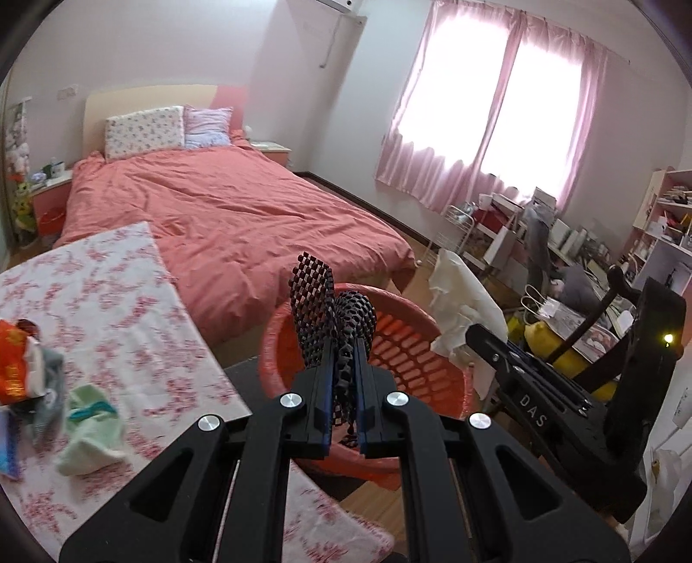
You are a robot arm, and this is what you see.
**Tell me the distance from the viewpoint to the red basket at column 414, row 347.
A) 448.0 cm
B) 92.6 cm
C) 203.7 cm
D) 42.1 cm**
D

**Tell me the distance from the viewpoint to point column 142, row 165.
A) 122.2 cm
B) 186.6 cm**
A

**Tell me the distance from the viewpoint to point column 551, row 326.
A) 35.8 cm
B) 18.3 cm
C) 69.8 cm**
C

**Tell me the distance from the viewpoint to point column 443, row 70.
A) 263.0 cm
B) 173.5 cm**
B

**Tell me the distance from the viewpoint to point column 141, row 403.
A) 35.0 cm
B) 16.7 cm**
B

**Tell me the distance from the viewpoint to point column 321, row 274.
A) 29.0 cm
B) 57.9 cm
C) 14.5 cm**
C

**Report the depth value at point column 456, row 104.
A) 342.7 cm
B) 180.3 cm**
B

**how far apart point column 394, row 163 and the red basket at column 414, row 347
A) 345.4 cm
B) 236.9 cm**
B

